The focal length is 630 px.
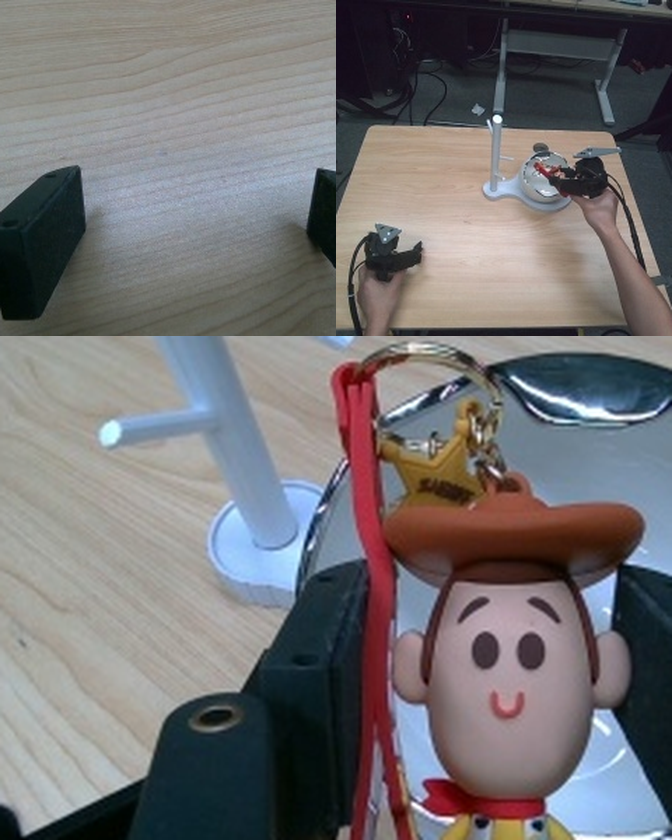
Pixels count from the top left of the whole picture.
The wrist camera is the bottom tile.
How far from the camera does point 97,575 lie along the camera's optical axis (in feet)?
1.005

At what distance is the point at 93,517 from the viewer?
0.328 meters

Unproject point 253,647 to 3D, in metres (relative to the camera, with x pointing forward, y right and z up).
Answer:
(0.264, -0.032, -0.024)

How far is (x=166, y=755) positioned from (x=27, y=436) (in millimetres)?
360

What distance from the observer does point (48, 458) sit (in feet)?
1.188

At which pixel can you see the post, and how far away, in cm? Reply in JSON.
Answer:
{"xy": [189, 377], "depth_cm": 20.6}

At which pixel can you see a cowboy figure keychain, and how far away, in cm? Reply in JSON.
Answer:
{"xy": [511, 681], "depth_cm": 8.1}

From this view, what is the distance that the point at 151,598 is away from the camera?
29.1 cm

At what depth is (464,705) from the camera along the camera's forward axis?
83 mm

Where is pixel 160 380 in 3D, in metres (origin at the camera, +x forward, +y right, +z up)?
(0.382, -0.098, 0.118)

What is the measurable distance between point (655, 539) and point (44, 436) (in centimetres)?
32.5

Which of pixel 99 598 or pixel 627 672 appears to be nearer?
pixel 627 672

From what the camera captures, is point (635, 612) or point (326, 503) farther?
point (326, 503)

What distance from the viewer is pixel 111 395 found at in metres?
0.384

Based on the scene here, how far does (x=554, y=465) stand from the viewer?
198 mm

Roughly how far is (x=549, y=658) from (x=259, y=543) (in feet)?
0.664

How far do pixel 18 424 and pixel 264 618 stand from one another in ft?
0.698

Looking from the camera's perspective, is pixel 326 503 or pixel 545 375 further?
pixel 326 503

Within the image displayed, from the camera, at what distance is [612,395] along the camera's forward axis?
0.450ft
